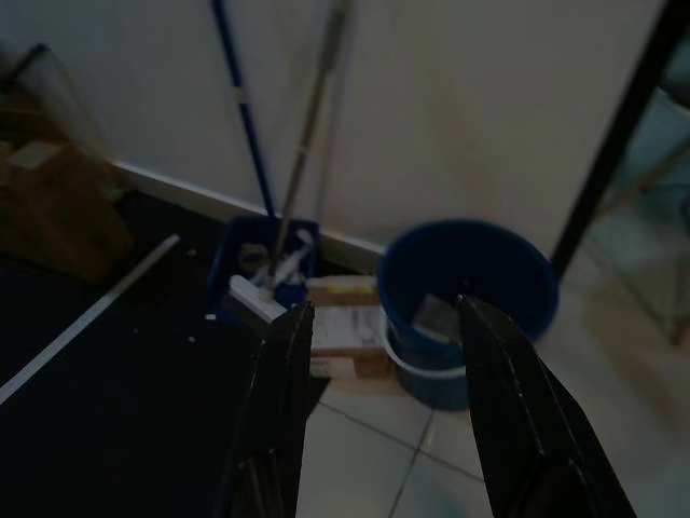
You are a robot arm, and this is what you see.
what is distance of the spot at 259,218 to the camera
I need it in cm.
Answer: 110.4 centimeters
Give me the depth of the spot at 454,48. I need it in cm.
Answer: 63.2 centimeters
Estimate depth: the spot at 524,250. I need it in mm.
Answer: 781 millimeters
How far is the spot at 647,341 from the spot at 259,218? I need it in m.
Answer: 0.922 meters
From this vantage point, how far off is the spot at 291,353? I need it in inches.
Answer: 3.4 inches
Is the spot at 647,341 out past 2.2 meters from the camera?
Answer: No
